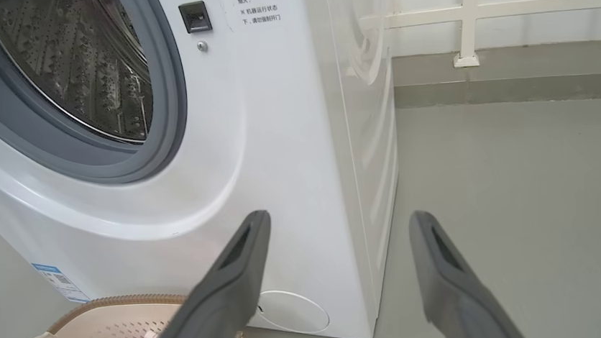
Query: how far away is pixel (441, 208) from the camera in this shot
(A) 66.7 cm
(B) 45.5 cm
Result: (A)
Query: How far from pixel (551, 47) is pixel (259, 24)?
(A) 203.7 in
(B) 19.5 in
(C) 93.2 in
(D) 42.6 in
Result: (D)
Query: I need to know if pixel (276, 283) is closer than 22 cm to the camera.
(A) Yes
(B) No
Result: (B)
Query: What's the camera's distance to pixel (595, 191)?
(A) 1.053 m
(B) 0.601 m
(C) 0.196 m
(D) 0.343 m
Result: (B)
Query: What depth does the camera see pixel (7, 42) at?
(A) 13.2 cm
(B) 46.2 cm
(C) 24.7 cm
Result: (B)
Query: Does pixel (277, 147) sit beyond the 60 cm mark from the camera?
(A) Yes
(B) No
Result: (B)
